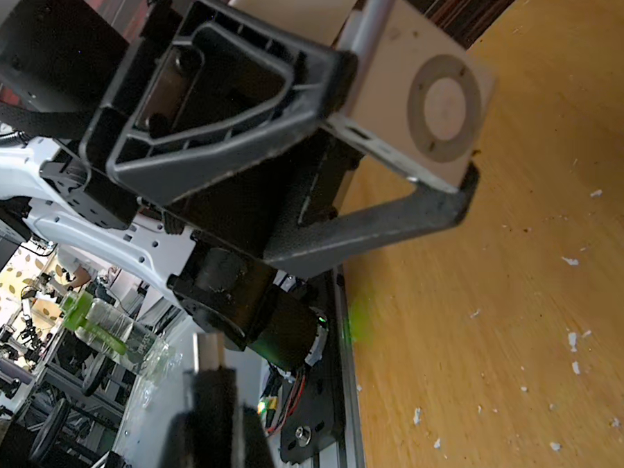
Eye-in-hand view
the spot at pixel (218, 71) z-depth (m) = 0.135
est. distance the spot at pixel (282, 383) to the spot at pixel (377, 21) (m) = 0.429
the spot at pixel (428, 89)-the spot at pixel (297, 426) closer to camera = spot at pixel (428, 89)
the spot at pixel (377, 21) distance from lens (m) = 0.105
true distance the spot at pixel (428, 89) to the spot at pixel (29, 152) (m) = 0.315
foreground pick, the spot at pixel (282, 383) vs the spot at pixel (328, 74) = spot at pixel (328, 74)
the spot at pixel (29, 152) depth (from camera) (m) = 0.316
